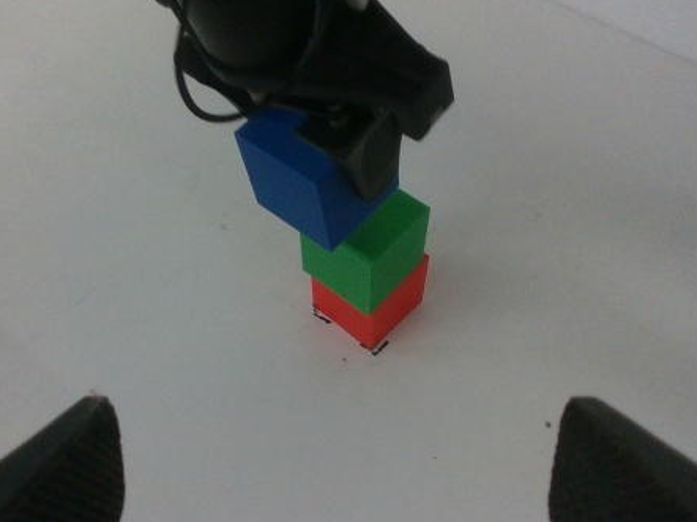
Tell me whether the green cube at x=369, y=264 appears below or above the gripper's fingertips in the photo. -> Above
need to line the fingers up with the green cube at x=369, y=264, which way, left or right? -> Right
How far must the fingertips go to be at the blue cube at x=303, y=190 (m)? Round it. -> 0.20 metres
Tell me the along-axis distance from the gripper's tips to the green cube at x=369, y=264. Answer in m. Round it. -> 0.24 metres
